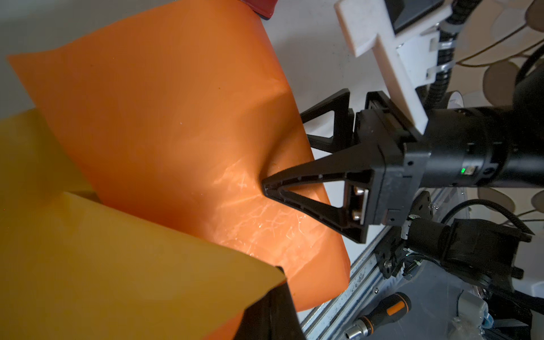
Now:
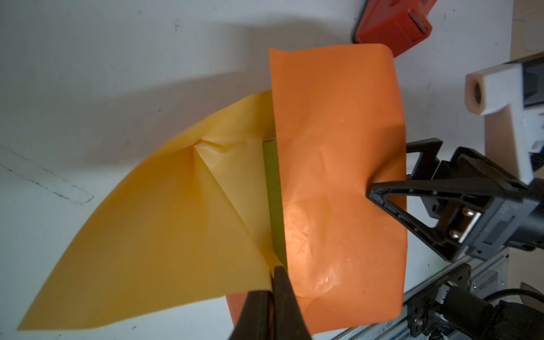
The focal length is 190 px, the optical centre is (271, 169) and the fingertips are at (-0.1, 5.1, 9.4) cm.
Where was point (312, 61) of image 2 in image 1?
[101, 51]
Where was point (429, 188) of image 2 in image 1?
[316, 172]
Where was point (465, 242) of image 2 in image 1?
[366, 222]
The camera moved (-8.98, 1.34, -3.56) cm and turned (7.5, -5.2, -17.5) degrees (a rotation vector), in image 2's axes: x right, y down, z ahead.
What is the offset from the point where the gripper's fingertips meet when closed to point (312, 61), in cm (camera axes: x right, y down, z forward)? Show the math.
Match in image 1: (101, 51)
Lens distortion: small
Without the rotation = (101, 51) rotated by (-7.5, 5.2, 17.5) degrees = (174, 53)
Disparity in x = 174 − 312 = -138 px
Pixels from centre = 174 − 271 = -97 px
Depth = (focal length × move right − pixels from centre × move ahead) ÷ disparity = (190 × (-8.98) − (-97) × (-3.56)) ÷ (-138) = (-1706.2 − 345.32) ÷ (-138) = -2051.52 ÷ (-138) = 14.9 cm
Right of the camera ≈ 3.2 cm
Down from the camera ≈ -8.0 cm
From the fingertips = (right, down, depth) − fingertips = (3.2, -8.0, 14.9) − (-0.1, 5.1, 9.4) = (3.3, -13.1, 5.5) cm
Would the fingertips close on that exact spot? no
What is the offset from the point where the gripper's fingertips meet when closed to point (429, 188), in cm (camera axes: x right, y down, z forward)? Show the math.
Match in image 1: (316, 172)
Lens distortion: small
Without the rotation = (316, 172) rotated by (-7.5, 5.2, 17.5) degrees = (328, 214)
Disparity in x = 328 − 429 = -101 px
Pixels from centre = 328 − 271 = 57 px
Depth = (focal length × move right − pixels from centre × move ahead) ÷ disparity = (190 × (-8.98) − 57 × (-3.56)) ÷ (-101) = (-1706.2 − (-202.92)) ÷ (-101) = -1503.28 ÷ (-101) = 14.9 cm
Right of the camera ≈ 12.5 cm
Down from the camera ≈ 1.4 cm
From the fingertips = (right, down, depth) − fingertips = (12.5, 1.4, 14.9) − (-0.1, 5.1, 9.4) = (12.6, -3.7, 5.5) cm
Would the fingertips close on that exact spot? no
